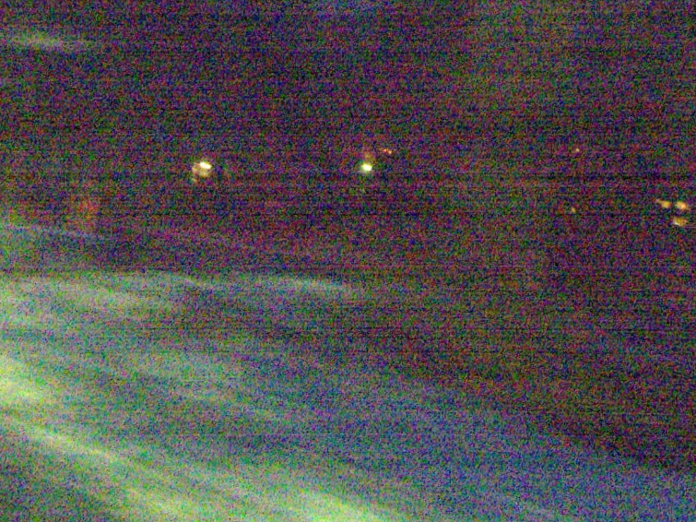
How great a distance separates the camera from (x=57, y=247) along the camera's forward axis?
1742 centimetres

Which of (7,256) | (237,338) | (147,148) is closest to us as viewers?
(237,338)

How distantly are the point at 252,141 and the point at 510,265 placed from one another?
22903 millimetres

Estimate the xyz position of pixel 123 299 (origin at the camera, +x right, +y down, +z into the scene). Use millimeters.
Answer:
(-2018, 326, 8205)

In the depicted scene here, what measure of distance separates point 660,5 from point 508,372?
2853 mm

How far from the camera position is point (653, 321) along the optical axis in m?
10.8

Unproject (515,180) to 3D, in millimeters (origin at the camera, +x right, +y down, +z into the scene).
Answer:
(1161, -540, 6284)

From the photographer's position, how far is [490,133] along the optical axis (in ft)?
21.7

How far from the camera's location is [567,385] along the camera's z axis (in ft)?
20.3

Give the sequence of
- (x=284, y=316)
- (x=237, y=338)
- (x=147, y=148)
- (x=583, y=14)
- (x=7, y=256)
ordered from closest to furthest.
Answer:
(x=583, y=14)
(x=237, y=338)
(x=284, y=316)
(x=7, y=256)
(x=147, y=148)

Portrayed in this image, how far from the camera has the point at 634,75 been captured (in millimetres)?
6225

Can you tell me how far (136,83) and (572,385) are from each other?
26956 millimetres

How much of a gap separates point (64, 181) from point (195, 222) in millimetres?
20091

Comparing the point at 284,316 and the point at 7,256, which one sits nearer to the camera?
the point at 284,316

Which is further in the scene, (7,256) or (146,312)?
(7,256)

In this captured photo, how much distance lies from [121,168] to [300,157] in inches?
242

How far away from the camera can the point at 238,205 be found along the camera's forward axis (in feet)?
95.8

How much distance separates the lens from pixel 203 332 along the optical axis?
7386 mm

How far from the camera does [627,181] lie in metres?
6.40

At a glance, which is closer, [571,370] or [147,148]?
[571,370]

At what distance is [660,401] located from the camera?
721 cm

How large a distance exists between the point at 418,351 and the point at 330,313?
123cm

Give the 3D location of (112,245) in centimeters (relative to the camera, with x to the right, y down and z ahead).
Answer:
(-506, -34, 1957)
